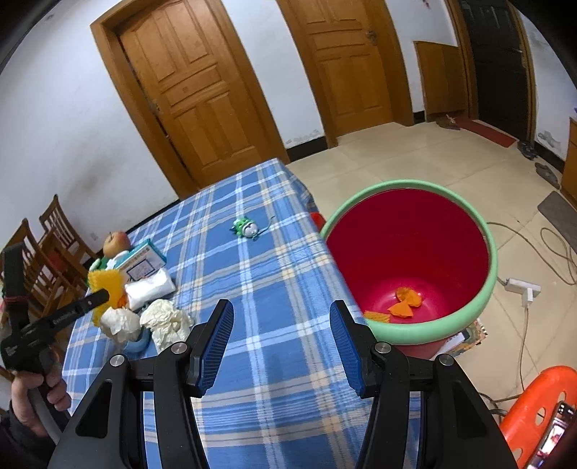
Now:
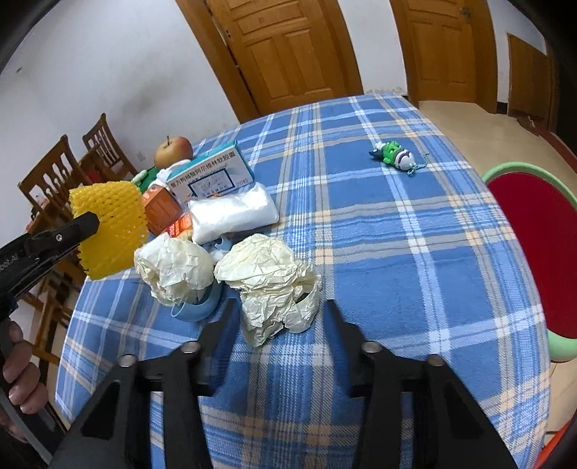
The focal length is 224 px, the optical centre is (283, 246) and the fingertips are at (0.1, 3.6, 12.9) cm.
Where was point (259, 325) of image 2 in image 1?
[160, 345]
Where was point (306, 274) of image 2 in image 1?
[177, 316]
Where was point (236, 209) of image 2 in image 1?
[150, 287]
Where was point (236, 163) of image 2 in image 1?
[151, 255]
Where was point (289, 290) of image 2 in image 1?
[169, 324]
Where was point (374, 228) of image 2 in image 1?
[224, 283]
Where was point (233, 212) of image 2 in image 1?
[148, 289]
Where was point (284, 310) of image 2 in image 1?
[170, 335]
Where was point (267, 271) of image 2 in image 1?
[156, 316]
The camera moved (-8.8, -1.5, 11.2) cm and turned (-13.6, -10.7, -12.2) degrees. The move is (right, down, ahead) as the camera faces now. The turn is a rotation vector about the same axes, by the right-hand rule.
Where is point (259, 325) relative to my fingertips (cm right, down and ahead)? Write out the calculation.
Same point in image 1: (160, 345)
Lens distortion: too large to triangulate
Depth: about 11.2 cm
Right of the camera: about -1.3 cm
Down from the camera: about 4.1 cm
Offset = (right, down, depth) - fingertips = (-1.3, 4.1, 11.2) - (0.1, 3.6, 12.9) = (-1.4, 0.5, -1.7) cm
Is that point where the fingertips would close? yes
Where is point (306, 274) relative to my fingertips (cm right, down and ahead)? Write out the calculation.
Same point in image 1: (177, 316)
Lens distortion: too large to triangulate
Depth: about 11.9 cm
Right of the camera = (x - centre x) * depth / focal length = (306 - 283) * 11.9 / 224 = 1.2 cm
Down from the camera = (y - centre y) * depth / focal length = (274 - 246) * 11.9 / 224 = 1.5 cm
Offset = (right, down, depth) - fingertips = (1.2, 1.5, 11.9) - (0.1, 3.6, 12.9) = (1.1, -2.1, -1.0) cm
Is that point where the fingertips would close? no
